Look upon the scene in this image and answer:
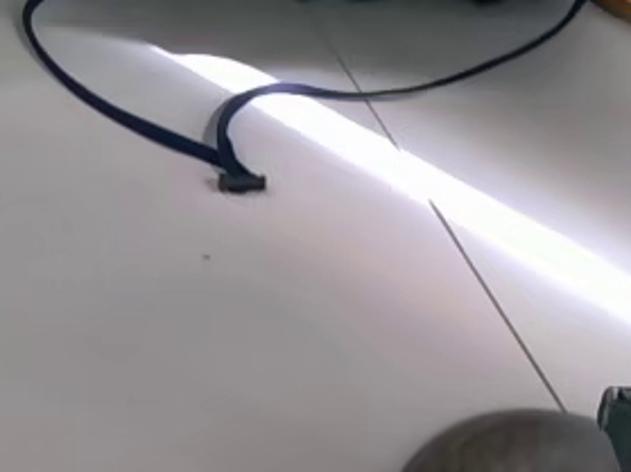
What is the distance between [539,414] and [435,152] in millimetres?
164

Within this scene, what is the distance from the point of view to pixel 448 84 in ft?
1.74

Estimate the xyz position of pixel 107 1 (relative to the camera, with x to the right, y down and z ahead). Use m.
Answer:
(-0.114, -0.129, 0.494)

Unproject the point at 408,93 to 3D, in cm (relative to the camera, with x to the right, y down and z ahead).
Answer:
(4.8, -7.6, 51.3)

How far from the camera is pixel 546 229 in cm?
47.8

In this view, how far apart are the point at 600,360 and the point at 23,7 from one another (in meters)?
0.34

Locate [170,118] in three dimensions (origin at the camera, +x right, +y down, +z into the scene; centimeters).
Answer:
(-7.2, -5.9, 44.9)

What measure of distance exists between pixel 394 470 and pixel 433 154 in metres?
0.19

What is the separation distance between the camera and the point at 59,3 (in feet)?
1.58

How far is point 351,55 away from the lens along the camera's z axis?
1.714 feet

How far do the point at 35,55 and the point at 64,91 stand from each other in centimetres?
3.0

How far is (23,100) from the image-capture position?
1.403ft

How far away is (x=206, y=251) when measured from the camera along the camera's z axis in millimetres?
397

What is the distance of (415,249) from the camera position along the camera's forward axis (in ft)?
1.44

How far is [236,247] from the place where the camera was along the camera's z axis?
404mm

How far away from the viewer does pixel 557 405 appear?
1.306ft

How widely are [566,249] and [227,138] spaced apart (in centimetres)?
17.7
